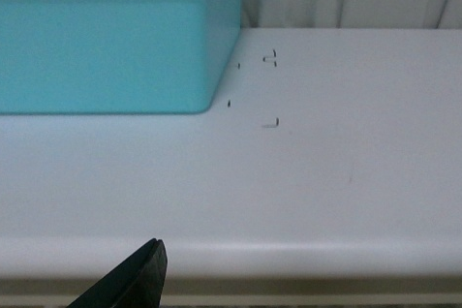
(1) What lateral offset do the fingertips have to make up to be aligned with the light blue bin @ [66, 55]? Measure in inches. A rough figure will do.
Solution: 8 inches left
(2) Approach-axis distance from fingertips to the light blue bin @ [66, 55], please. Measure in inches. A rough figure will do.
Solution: about 10 inches
